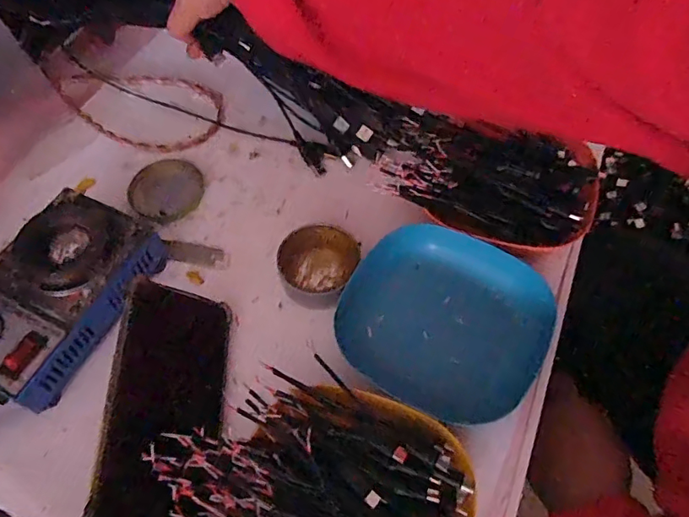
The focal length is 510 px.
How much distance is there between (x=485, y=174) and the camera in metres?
0.411

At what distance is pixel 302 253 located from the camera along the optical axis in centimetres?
39.4

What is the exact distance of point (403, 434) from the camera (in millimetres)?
314

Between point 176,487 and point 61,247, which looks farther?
point 61,247

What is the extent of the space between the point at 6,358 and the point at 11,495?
0.090m

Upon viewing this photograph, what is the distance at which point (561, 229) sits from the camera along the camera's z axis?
399 millimetres

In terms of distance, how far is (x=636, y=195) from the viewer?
16.40 inches

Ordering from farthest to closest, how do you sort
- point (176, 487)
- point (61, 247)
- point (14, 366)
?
1. point (61, 247)
2. point (14, 366)
3. point (176, 487)

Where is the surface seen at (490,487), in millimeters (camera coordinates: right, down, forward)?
(95, 149, 334)

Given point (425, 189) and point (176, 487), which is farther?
point (425, 189)

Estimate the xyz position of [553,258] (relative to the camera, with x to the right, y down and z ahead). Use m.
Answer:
(0.159, 0.000, 0.391)

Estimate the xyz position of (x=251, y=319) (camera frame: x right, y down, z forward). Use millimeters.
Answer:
(-71, 46, 380)

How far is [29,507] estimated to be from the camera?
1.072 ft

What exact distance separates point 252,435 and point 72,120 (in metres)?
0.372

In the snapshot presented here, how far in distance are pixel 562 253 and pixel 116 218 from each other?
34.8 centimetres

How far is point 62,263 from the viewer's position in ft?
1.211

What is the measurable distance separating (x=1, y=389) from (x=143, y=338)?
9.5cm

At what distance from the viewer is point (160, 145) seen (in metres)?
0.482

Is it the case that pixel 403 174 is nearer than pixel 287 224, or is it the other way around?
pixel 403 174

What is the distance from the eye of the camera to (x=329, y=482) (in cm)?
29.7

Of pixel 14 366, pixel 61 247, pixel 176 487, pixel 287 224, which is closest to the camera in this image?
pixel 176 487

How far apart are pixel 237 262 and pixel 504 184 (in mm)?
228

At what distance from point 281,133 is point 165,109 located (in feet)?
0.413
